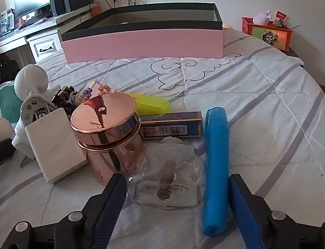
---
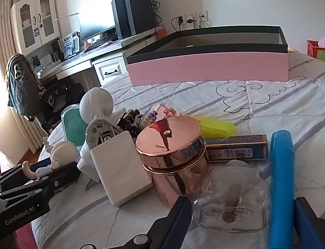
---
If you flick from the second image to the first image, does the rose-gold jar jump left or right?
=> left
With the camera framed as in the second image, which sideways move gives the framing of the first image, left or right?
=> right
